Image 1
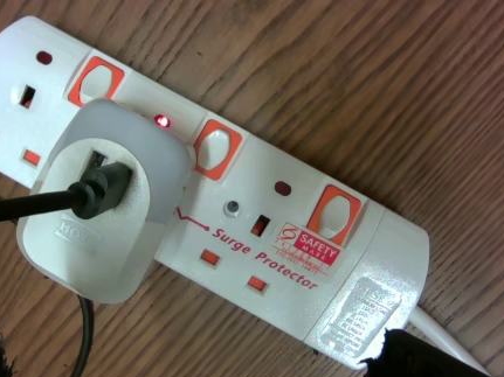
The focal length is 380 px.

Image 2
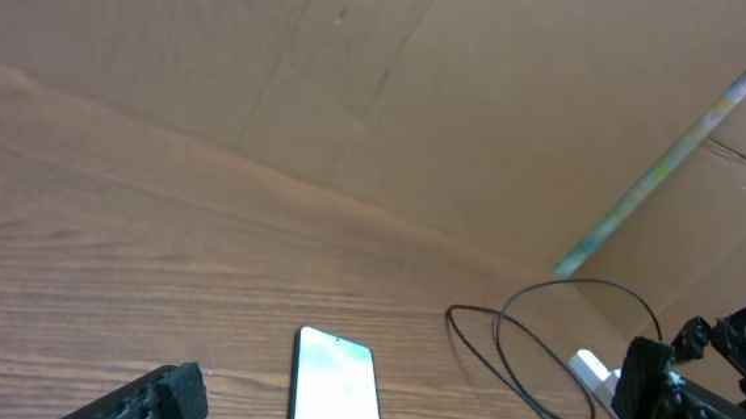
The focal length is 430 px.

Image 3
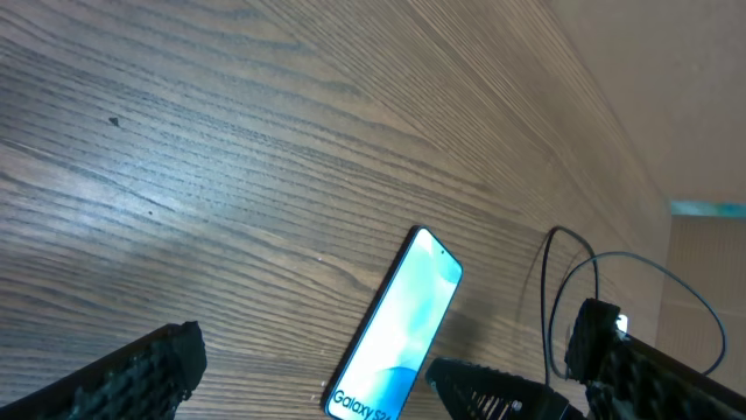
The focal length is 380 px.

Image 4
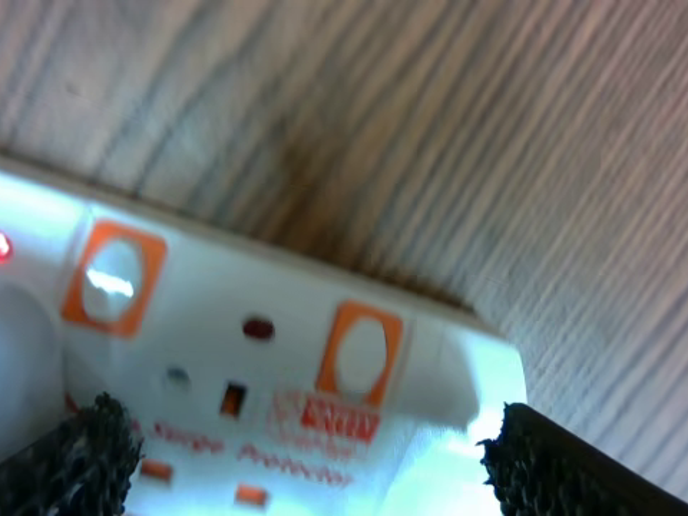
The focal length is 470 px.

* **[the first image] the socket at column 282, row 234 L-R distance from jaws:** Right 1.3 in
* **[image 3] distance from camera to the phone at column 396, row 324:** 11.7 in
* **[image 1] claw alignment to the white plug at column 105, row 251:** Left 1.2 in; up 0.2 in
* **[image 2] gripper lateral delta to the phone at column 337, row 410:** Left 1.8 in
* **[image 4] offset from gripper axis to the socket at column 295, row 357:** Left 0.2 in; up 0.4 in
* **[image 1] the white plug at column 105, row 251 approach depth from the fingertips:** 1.5 in
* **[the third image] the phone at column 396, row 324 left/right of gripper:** Right
